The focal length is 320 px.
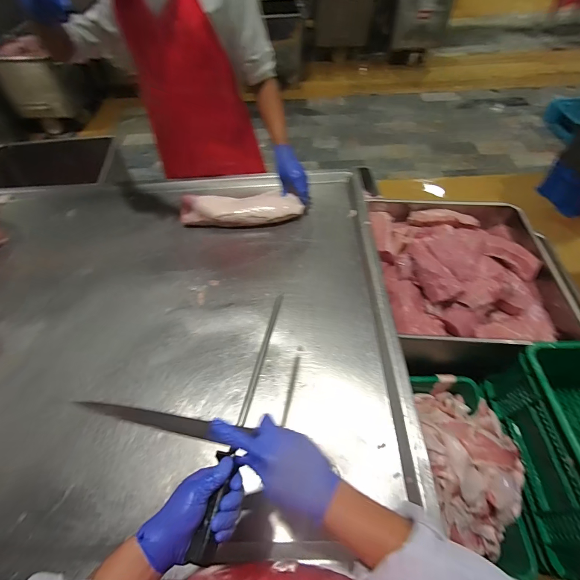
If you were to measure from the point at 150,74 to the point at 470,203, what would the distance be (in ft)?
4.259

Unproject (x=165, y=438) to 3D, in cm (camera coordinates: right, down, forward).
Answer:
(-26.3, 31.4, 67.1)

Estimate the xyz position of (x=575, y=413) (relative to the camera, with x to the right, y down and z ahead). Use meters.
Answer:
(0.894, 0.386, 0.997)

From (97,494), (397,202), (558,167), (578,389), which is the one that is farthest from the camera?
(558,167)

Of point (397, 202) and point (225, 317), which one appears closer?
point (225, 317)

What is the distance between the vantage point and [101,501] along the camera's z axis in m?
0.613

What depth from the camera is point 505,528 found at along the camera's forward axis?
887 millimetres

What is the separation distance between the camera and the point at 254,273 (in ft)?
3.120

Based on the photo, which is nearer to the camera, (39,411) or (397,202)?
(39,411)

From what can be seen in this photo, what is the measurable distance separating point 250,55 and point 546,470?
1.407 metres

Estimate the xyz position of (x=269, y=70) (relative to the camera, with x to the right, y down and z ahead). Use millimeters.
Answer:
(-64, -694, 1006)

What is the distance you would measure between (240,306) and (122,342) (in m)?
0.313

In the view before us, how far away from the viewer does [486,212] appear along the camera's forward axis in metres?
1.372

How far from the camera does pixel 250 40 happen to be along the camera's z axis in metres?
0.936

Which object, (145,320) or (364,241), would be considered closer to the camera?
(145,320)

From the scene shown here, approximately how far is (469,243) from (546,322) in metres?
0.354

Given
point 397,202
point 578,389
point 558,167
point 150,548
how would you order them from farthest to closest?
1. point 558,167
2. point 397,202
3. point 578,389
4. point 150,548

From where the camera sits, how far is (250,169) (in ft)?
3.911

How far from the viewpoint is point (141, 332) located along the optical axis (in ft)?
2.731

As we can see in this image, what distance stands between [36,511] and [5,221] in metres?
0.935

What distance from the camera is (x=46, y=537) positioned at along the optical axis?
58.0cm

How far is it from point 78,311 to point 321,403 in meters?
0.716

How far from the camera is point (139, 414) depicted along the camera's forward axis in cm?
38.1
